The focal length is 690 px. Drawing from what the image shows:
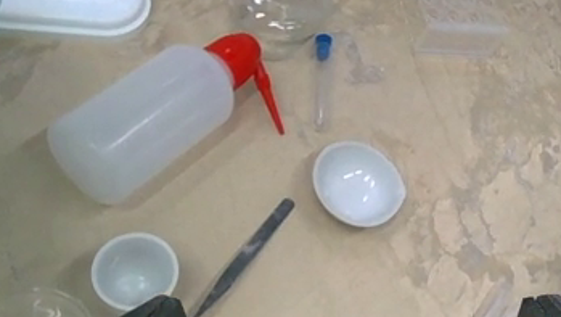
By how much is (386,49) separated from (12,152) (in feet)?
0.94

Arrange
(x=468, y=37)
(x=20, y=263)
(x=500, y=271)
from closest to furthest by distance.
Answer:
(x=20, y=263), (x=500, y=271), (x=468, y=37)

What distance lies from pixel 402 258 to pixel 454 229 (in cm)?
5.1

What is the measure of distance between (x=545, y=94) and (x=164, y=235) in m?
0.35

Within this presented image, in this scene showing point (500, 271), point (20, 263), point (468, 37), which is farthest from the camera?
point (468, 37)

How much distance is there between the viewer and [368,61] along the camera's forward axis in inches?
21.85

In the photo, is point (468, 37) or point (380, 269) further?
point (468, 37)

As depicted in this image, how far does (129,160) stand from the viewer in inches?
16.25

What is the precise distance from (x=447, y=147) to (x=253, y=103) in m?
0.15

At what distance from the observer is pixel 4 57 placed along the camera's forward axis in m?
0.48

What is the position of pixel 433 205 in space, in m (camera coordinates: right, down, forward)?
(0.113, 0.034, 0.500)

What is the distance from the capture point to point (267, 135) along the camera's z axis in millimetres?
496

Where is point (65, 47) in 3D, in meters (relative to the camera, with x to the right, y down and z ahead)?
(-0.140, -0.073, 0.494)

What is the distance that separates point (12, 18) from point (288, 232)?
0.22m

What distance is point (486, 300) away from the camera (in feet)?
1.54

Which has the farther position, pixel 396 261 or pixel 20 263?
pixel 396 261

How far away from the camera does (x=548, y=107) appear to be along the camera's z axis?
0.58m

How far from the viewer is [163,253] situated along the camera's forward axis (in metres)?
0.40

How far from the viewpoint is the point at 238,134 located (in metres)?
0.49

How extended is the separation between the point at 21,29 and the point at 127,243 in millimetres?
179

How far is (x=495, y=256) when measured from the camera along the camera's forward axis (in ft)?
1.61

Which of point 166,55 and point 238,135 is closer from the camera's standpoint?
point 166,55

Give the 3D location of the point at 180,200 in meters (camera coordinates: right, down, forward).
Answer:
(-0.061, 0.027, 0.457)
